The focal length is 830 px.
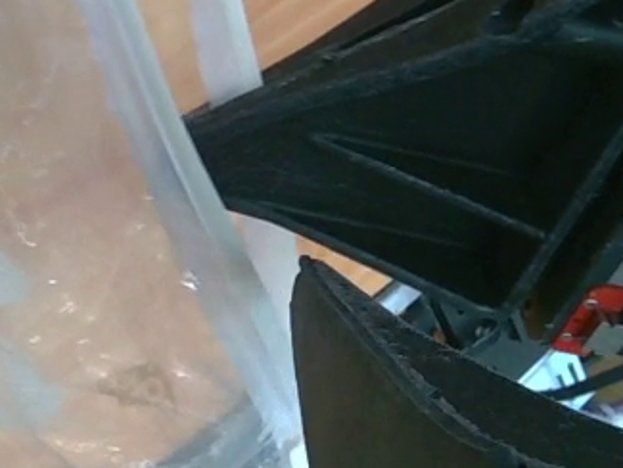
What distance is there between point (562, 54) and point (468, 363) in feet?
0.215

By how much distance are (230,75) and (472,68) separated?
4.7cm

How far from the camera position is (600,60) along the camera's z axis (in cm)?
14.8

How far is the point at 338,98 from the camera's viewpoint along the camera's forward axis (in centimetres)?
16.0

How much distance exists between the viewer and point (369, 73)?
0.155 metres

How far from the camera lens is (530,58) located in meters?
0.151

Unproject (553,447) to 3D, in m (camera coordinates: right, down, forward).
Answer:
(0.020, 0.018, 0.078)

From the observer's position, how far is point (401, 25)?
16.0 cm

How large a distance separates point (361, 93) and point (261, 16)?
9.90 inches

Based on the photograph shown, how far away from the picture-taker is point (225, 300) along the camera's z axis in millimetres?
184

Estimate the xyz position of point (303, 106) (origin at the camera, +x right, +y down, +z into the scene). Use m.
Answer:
(-0.002, -0.025, 0.162)

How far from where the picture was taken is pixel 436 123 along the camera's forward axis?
0.540ft

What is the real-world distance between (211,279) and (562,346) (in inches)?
2.77

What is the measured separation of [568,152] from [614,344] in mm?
38

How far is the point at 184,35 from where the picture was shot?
37.1 cm

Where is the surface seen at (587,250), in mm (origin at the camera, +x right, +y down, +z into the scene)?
(48, 3, 161)

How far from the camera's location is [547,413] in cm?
9.1
